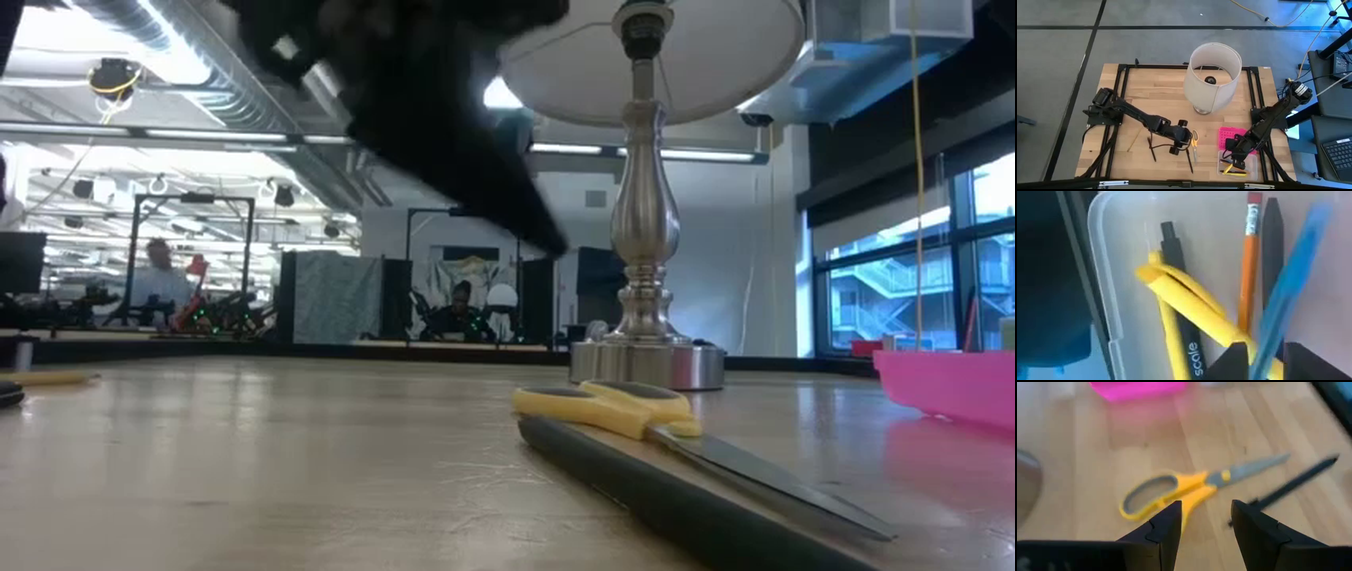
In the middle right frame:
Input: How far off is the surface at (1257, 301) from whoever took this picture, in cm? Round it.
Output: approximately 17 cm
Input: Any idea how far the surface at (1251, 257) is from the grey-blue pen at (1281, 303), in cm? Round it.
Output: approximately 3 cm
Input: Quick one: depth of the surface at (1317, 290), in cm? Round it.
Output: approximately 16 cm
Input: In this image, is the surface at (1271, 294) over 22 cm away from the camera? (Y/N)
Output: N
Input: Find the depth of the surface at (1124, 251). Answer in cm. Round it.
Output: approximately 19 cm
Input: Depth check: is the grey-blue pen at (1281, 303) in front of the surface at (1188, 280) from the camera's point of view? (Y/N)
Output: Y
